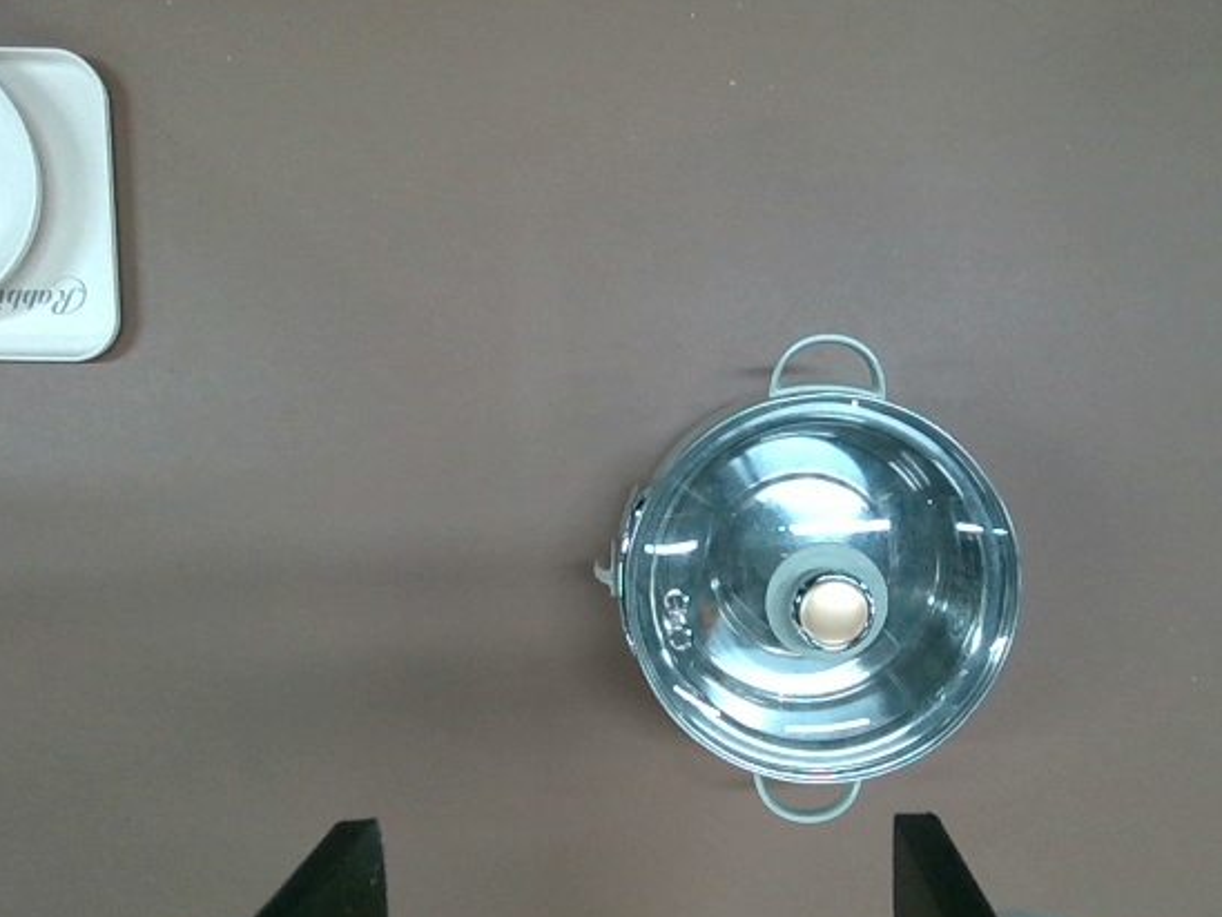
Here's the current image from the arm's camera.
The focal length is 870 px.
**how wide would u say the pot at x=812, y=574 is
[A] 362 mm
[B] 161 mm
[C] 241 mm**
[C]

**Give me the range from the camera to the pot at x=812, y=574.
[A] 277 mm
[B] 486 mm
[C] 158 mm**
[B]

